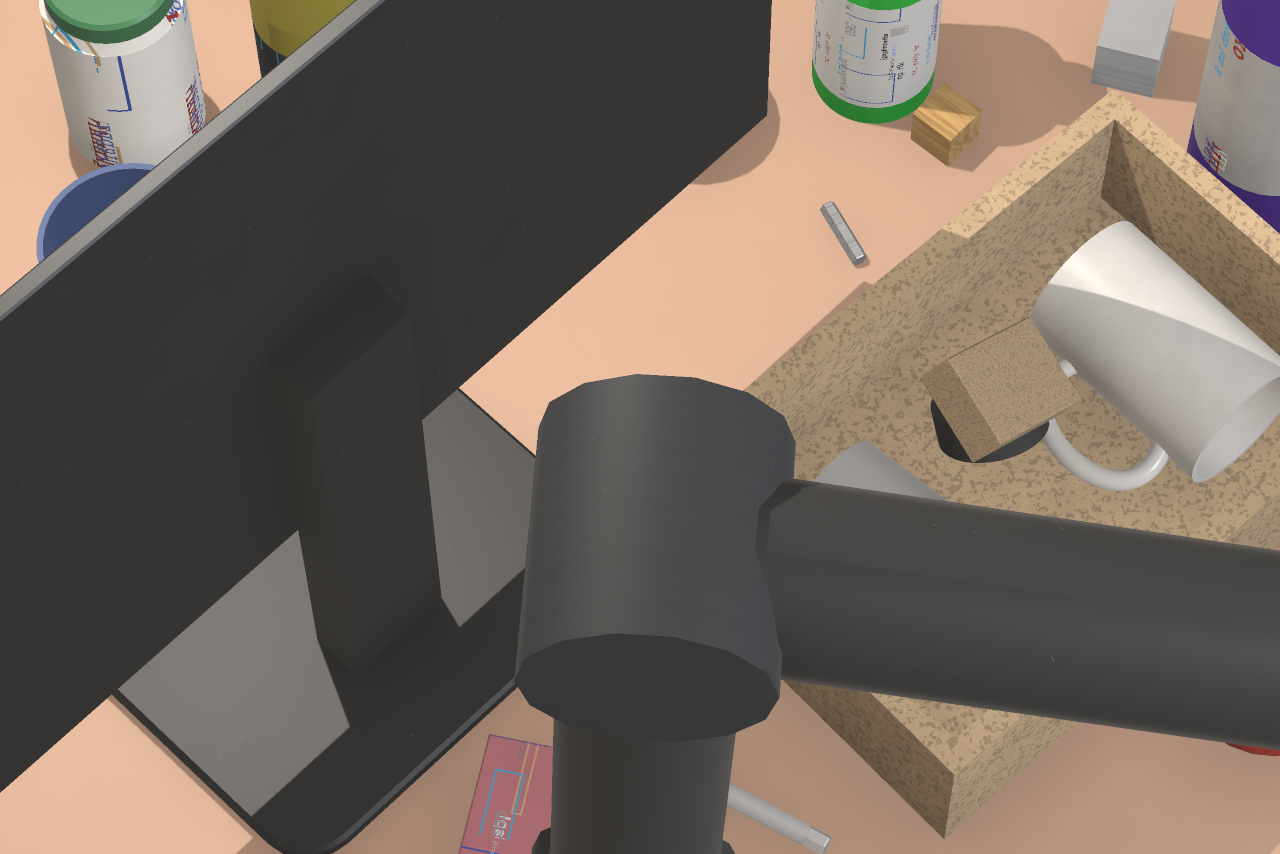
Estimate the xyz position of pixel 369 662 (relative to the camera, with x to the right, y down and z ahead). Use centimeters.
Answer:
(-12.4, 10.8, 191.4)

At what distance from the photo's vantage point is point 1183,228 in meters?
1.99

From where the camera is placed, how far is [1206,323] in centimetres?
192.4

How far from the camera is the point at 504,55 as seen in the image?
1.66 metres

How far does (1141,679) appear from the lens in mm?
1330

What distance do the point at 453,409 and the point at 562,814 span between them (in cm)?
50.8

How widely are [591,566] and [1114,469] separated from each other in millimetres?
687

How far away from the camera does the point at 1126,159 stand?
1987 mm

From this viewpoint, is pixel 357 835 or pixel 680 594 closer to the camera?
pixel 680 594

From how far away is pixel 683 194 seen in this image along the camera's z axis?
2.04 metres

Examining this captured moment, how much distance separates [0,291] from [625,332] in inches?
11.87

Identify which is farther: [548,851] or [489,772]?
[489,772]

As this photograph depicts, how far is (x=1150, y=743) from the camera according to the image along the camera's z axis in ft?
6.25

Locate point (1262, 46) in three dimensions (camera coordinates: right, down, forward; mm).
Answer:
(280, -171, 1888)

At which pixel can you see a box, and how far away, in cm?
[1000, 388], 187.9 cm

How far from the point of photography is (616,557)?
129.4 centimetres

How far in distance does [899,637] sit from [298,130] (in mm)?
372

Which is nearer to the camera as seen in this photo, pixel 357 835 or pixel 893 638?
pixel 893 638
